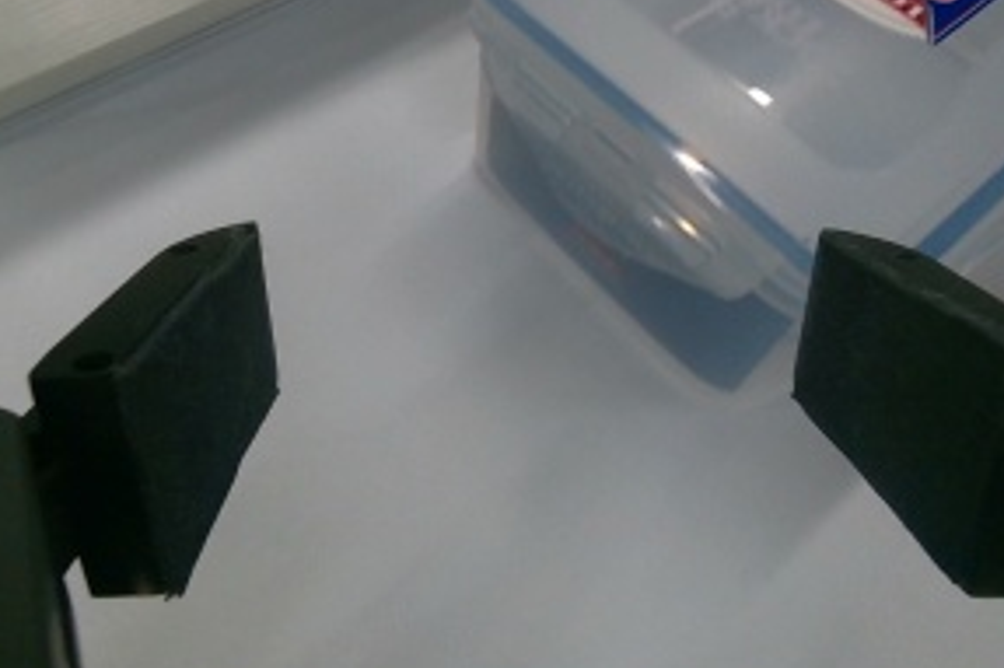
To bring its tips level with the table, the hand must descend 9.1 cm.
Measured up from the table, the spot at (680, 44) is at 7.1 cm.
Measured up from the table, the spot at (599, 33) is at 7.0 cm.
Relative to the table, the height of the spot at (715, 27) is 7.2 cm.
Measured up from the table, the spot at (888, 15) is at 7.4 cm.
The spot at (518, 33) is 6.8 cm above the table.
